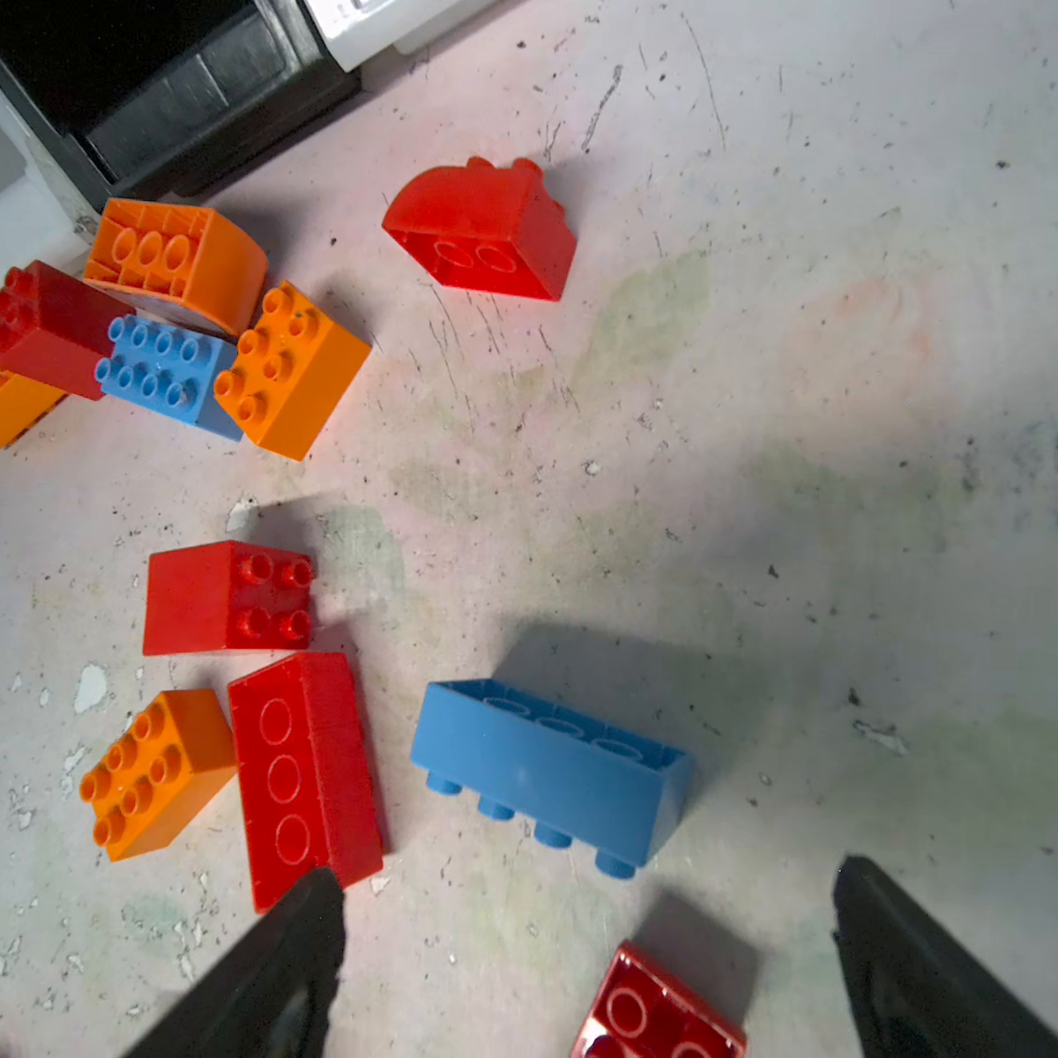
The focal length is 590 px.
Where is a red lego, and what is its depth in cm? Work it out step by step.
Pixel: (480, 222)
Edges: (388, 210), (572, 234)
Size in the image = √((572 - 388)² + (234 - 210)²) = 186 px
True size ≈ 5.6 cm
Depth = focal length × true size / size in the image = 590 × 5.6 / 186 = 17.8 cm
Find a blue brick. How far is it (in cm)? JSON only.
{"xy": [551, 765], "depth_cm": 13.6}
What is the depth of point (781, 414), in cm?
15.8
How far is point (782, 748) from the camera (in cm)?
14.7
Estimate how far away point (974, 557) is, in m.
0.137
